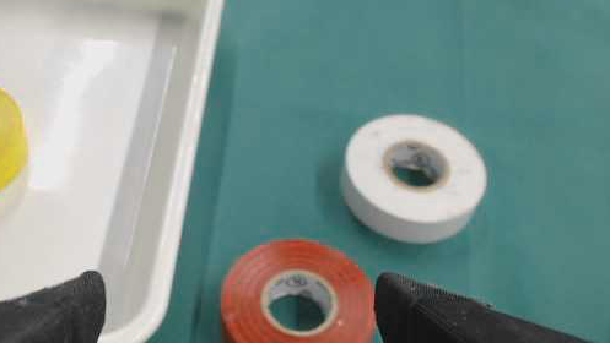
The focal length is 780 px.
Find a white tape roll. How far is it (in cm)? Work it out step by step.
Location: (414, 179)
Endpoints: (346, 154), (477, 203)
Span in the image = √((477 - 346)² + (203 - 154)²) = 140 px
Actual span ≈ 7.3 cm
Distance = focal length · actual span / span in the image = 780 · 7.3 / 140 = 40.7 cm
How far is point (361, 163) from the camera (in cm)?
41.8
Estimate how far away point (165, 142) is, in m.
0.418
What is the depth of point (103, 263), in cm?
39.0
